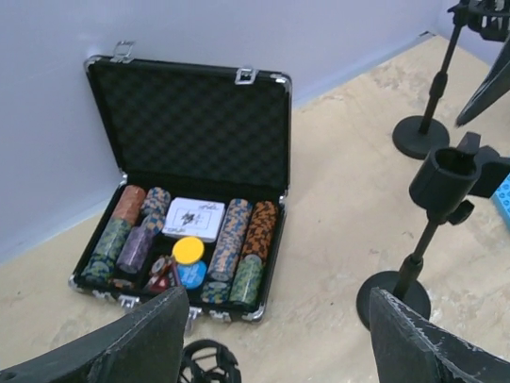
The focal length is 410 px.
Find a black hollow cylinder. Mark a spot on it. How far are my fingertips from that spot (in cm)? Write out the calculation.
Where the fingertips would meet: at (277, 296), depth ~ 14.8 cm
Black hollow cylinder: at (447, 176), depth ~ 31.7 cm
Ahead = object depth - fingertip depth = 31.7 - 14.8 = 16.9 cm
Right of the fingertips ~ 12.4 cm
Down from the fingertips ~ -6.6 cm
Total distance = sqrt(ahead**2 + right**2 + down**2) = sqrt(16.9**2 + 12.4**2 + (-6.6)**2) = 22.0 cm
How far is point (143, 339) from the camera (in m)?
0.104
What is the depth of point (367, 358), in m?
0.574
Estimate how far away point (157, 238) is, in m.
0.664
